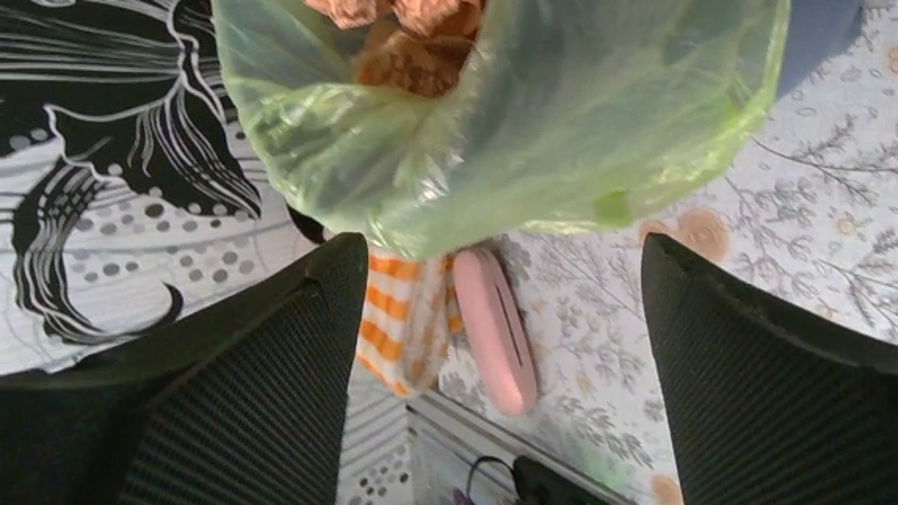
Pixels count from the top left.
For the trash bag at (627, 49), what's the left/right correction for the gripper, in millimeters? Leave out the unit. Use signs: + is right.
+33
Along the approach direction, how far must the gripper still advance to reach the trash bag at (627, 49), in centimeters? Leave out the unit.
4.6
